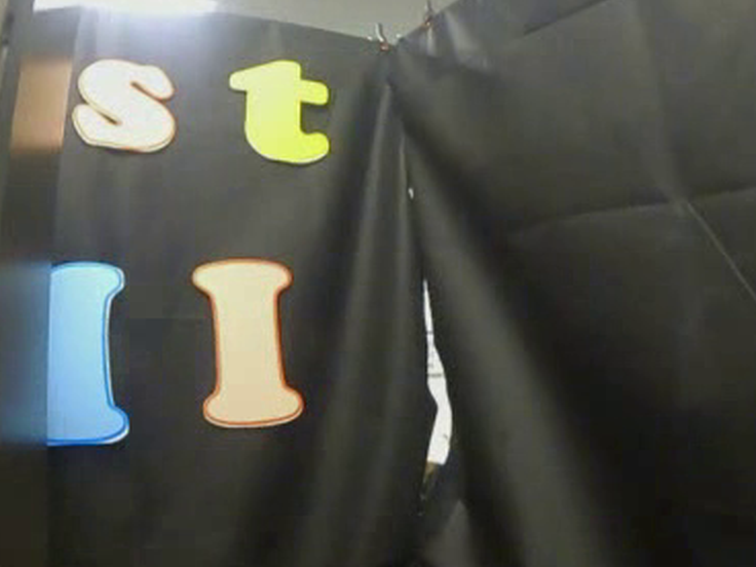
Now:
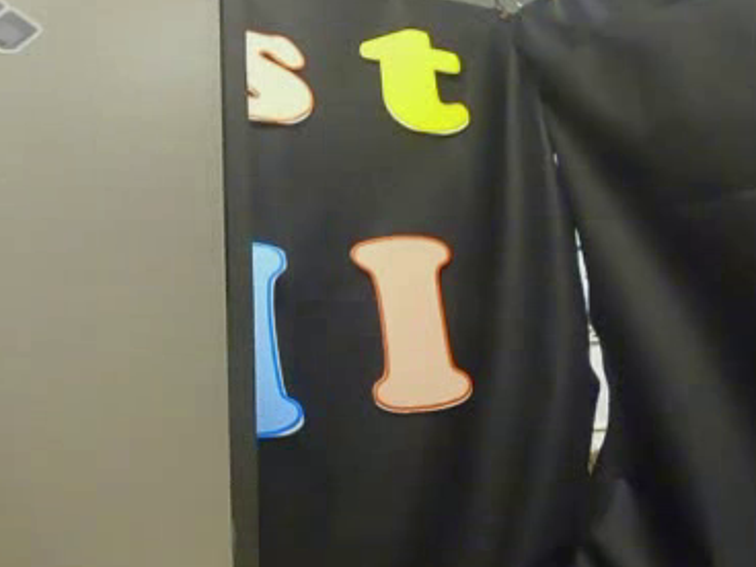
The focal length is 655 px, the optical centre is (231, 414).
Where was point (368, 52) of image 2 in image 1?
[237, 82]
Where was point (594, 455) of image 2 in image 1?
[430, 474]
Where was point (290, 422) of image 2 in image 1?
[111, 431]
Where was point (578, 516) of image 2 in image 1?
[413, 533]
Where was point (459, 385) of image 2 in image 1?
[290, 402]
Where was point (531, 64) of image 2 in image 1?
[398, 94]
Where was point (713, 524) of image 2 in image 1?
[532, 543]
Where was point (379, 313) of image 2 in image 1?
[214, 332]
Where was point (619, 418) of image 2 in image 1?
[456, 438]
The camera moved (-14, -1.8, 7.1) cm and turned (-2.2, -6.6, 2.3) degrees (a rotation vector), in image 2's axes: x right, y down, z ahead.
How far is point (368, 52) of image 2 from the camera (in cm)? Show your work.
Match in image 1: (237, 82)
Lens distortion: too large to triangulate
Depth by eye ≈ 100.6 cm
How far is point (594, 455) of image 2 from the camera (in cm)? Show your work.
Match in image 1: (430, 474)
Lens distortion: too large to triangulate
Depth by eye ≈ 100.3 cm
